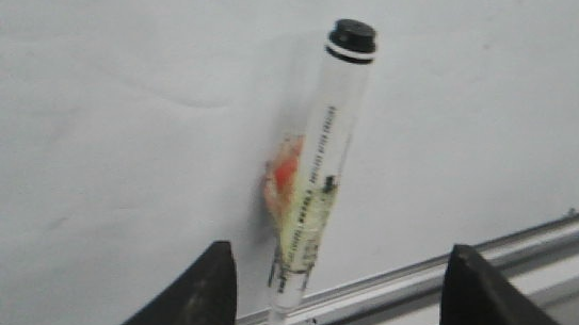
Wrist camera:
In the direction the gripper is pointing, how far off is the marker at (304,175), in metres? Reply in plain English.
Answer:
The fingertips would come level with the marker at (304,175) after a forward move of 0.07 metres.
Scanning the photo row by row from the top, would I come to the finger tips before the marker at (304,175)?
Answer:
No.
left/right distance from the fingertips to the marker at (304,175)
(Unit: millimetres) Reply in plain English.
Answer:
The lateral shift required before the jaws line up with the marker at (304,175) is 12 millimetres left.
